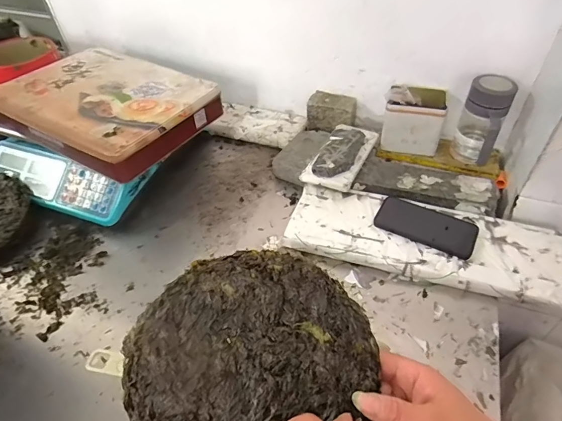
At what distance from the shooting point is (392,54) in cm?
75.4

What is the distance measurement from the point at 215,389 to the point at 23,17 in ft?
4.421

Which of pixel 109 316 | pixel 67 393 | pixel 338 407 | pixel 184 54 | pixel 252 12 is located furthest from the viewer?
pixel 184 54

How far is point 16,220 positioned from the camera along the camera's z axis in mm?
696

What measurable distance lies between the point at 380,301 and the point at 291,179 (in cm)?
32.4

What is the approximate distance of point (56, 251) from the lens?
0.683m

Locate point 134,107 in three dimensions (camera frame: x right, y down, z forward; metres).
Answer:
(-0.276, -0.195, 0.716)

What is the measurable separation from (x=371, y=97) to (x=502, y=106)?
0.912ft

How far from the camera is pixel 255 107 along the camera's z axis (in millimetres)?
959

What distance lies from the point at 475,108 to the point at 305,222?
392 millimetres

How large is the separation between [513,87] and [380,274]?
1.405 ft

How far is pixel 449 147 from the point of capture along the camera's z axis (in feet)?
2.588

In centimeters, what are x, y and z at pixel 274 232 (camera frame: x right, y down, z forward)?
(-1.1, 4.1, 69.0)

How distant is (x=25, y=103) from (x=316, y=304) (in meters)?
0.698

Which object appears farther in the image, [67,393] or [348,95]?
[348,95]

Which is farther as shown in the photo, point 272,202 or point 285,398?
point 272,202

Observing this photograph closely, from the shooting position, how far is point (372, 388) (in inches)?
11.10

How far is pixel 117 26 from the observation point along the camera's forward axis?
0.967 metres

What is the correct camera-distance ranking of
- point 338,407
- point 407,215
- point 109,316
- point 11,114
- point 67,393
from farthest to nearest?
1. point 11,114
2. point 407,215
3. point 109,316
4. point 67,393
5. point 338,407

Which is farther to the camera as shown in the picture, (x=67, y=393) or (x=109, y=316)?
(x=109, y=316)

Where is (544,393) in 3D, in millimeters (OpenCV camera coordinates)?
(566, 393, 758)

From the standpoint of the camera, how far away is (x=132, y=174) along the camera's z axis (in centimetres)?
64.3

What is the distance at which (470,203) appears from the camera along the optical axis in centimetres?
65.5
